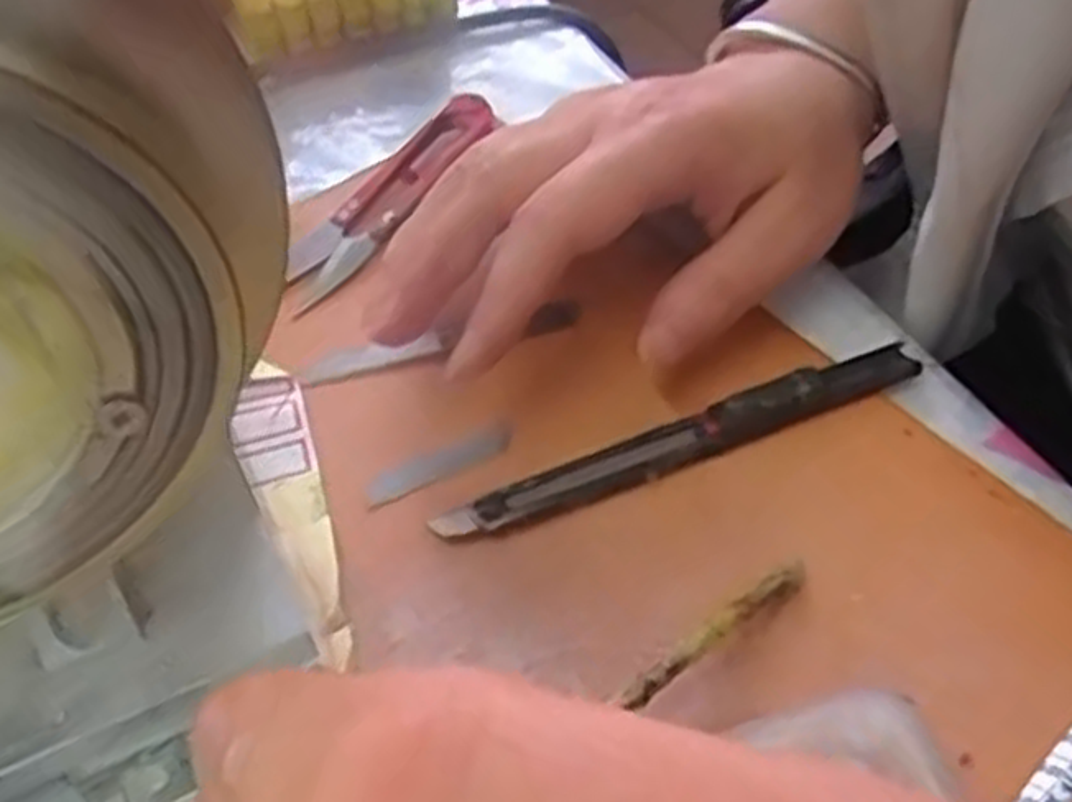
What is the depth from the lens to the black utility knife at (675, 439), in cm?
29.5
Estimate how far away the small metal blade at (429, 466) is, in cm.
30.1
